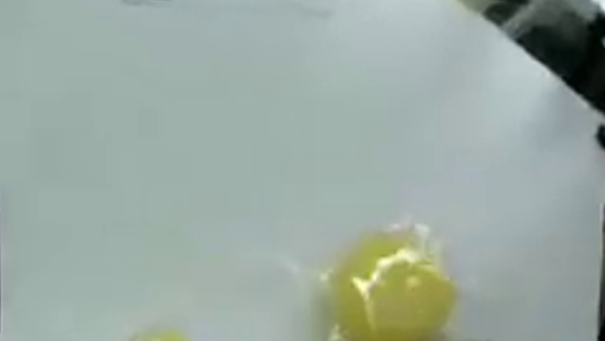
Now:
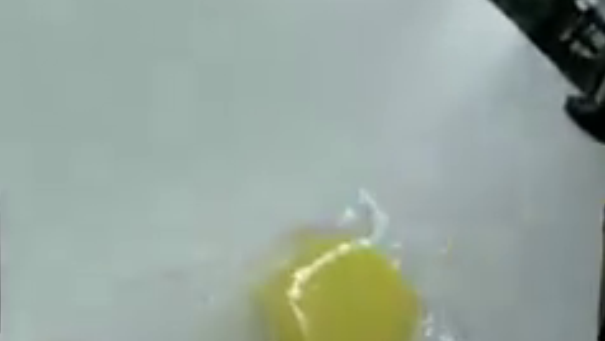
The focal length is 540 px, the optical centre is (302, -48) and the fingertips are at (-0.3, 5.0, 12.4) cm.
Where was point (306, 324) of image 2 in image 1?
[370, 304]
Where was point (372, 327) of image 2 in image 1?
[423, 305]
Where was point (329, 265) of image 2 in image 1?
[387, 258]
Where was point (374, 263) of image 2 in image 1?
[425, 256]
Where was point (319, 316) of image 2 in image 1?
[380, 297]
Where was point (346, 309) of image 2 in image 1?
[403, 291]
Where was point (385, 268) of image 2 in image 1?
[432, 261]
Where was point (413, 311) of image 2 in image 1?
[455, 294]
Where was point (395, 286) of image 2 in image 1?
[440, 274]
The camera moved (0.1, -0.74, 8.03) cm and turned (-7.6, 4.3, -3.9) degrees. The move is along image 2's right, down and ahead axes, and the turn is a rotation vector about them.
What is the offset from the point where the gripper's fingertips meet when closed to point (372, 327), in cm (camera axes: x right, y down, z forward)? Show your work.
Match in image 1: (423, 305)
Lens distortion: significant, but it mostly cancels in the depth
Without the rotation = (423, 305) rotated by (7.6, -4.3, 3.9) degrees = (354, 212)
Parallax in y = 212 - 327 = -115 px
Pixels from centre = 212 - (-48) = 260 px
Depth = (focal length · move down - pixels from centre · move ahead) / parallax = (540 · (-0.74) - 260 · 8.03) / (-115) = (-399.6 - 2087.8) / (-115) = -2487.4 / (-115) = 21.6 cm
Right of the camera ≈ 3.4 cm
Down from the camera ≈ 18.3 cm
From the fingertips = (right, down, depth) - fingertips = (3.4, 18.3, 21.6) - (-0.3, 5.0, 12.4) = (3.7, 13.3, 9.2) cm
If I closed now, would that point be between the fingertips? no
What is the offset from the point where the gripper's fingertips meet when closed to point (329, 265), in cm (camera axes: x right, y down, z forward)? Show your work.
Match in image 1: (387, 258)
Lens distortion: significant, but it mostly cancels in the depth
Without the rotation = (387, 258) rotated by (7.6, -4.3, 3.9) degrees = (325, 171)
Parallax in y = 171 - 265 = -94 px
Pixels from centre = 171 - (-48) = 219 px
Depth = (focal length · move down - pixels from centre · move ahead) / parallax = (540 · (-0.74) - 219 · 8.03) / (-94) = (-399.6 - 1758.57) / (-94) = -2158.17 / (-94) = 23.0 cm
Right of the camera ≈ 1.3 cm
Down from the camera ≈ 15.2 cm
From the fingertips = (right, down, depth) - fingertips = (1.3, 15.2, 23.0) - (-0.3, 5.0, 12.4) = (1.6, 10.2, 10.6) cm
If I closed now, would that point be between the fingertips? no
